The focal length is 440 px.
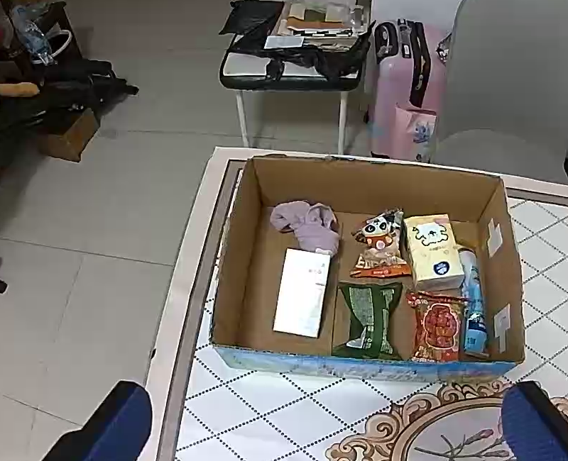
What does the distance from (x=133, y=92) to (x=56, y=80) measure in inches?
16.14

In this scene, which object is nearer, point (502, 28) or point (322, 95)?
point (502, 28)

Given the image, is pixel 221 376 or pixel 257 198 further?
pixel 257 198

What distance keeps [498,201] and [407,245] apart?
0.459 feet

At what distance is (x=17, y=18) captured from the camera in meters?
1.74

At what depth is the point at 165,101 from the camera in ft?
6.42

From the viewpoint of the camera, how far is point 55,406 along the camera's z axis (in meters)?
1.24

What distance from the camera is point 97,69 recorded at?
5.863ft

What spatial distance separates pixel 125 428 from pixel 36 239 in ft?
5.94

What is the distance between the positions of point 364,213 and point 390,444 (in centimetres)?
33.2

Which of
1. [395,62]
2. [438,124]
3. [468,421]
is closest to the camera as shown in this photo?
[468,421]

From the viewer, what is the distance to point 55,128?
174.9 centimetres

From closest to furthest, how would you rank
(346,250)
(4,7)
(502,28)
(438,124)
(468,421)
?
1. (468,421)
2. (346,250)
3. (502,28)
4. (438,124)
5. (4,7)

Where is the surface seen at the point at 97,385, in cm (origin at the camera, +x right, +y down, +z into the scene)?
(-62.7, 49.9, 128.2)

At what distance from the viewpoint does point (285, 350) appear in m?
0.54

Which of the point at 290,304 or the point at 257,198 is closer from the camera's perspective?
the point at 290,304

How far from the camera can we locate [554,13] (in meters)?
0.81

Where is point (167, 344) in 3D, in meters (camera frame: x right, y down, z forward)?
(-0.162, 0.154, 0.569)

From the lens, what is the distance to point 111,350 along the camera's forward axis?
1.34 m

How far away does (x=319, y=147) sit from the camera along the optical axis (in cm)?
171.5

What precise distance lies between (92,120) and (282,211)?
63.49 inches

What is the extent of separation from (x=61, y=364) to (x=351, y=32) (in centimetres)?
148.9

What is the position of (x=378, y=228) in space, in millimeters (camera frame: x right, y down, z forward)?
(127, -4, 574)
